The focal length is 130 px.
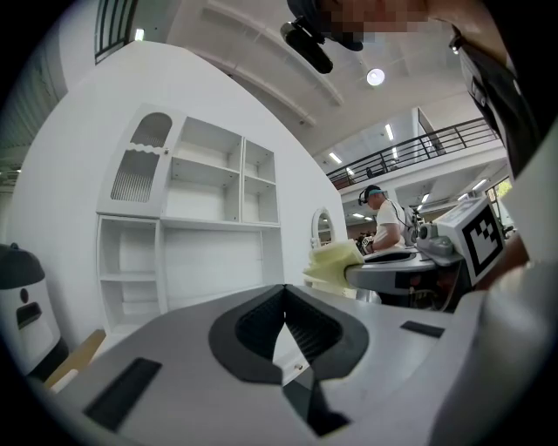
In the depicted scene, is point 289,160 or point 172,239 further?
point 289,160

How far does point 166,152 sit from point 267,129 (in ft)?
4.331

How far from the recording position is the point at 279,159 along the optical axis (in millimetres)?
1466

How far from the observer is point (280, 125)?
5.449 ft

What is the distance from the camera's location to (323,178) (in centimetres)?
221.5

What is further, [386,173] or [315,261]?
[386,173]

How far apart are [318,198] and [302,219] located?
0.577 meters

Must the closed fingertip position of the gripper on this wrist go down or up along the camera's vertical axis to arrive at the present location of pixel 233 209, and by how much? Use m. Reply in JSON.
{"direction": "up", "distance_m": 0.132}

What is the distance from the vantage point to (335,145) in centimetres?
497.6

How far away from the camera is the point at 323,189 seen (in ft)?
6.897

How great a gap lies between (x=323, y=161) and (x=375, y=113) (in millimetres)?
2976

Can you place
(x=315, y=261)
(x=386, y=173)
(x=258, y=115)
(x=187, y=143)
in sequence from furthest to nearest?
1. (x=386, y=173)
2. (x=258, y=115)
3. (x=187, y=143)
4. (x=315, y=261)

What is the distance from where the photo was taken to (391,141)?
13.527 feet

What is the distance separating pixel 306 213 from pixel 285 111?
16.770 ft

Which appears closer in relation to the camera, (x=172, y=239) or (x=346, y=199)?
(x=172, y=239)

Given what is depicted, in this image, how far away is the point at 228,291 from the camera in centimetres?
82.6

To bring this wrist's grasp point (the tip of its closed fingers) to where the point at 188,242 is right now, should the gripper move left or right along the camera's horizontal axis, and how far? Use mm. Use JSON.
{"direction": "left", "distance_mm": 596}

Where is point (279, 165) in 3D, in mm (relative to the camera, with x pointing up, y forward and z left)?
(646, 1442, 17)

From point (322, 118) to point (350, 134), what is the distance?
1.310 metres

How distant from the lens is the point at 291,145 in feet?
5.659

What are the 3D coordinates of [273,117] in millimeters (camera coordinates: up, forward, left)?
(1504, 1588, 108)

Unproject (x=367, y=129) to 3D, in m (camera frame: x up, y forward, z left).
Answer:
(3.757, 4.096, -3.499)

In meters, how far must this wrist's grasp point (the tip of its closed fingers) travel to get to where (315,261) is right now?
0.085

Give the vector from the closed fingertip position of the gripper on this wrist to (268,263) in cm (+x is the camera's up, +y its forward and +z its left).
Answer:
(-27.3, 88.8, 10.8)

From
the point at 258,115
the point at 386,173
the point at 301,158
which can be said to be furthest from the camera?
the point at 386,173

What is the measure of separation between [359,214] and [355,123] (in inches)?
167.43

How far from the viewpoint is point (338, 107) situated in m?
3.924
